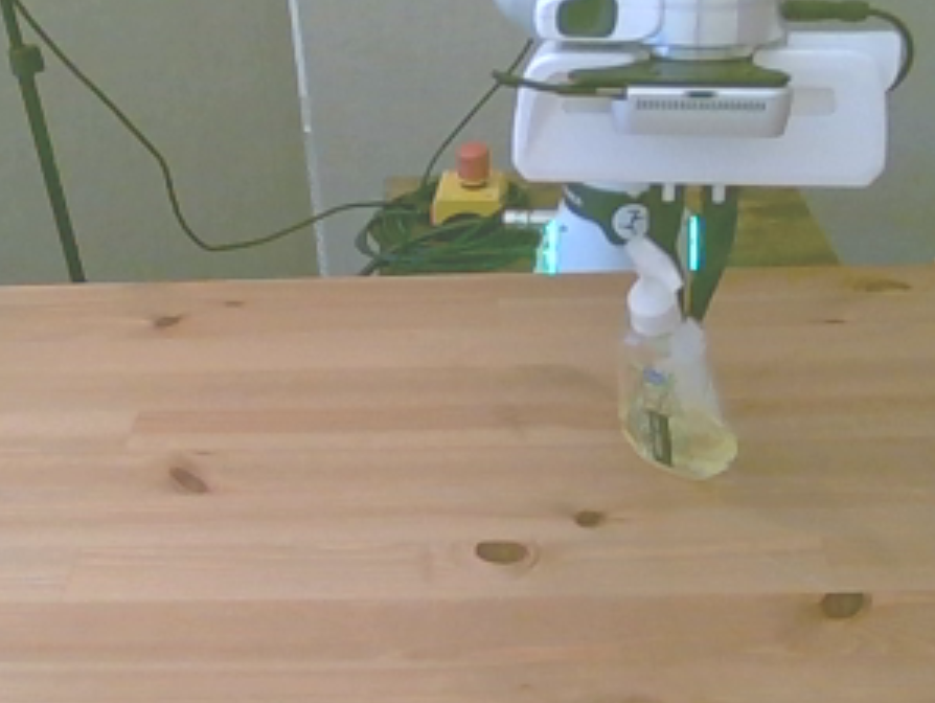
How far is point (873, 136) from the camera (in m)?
0.645
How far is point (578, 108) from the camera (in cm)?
66.7
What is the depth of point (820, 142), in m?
0.651
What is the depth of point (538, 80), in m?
0.657
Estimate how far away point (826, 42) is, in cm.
63.7
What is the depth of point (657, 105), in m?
0.660
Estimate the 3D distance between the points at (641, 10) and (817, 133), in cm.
11.6
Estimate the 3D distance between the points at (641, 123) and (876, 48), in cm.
12.4
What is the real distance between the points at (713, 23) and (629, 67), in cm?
5.2
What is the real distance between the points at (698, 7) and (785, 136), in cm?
9.0
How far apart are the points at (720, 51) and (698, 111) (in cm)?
3.6
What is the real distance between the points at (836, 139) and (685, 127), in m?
0.078
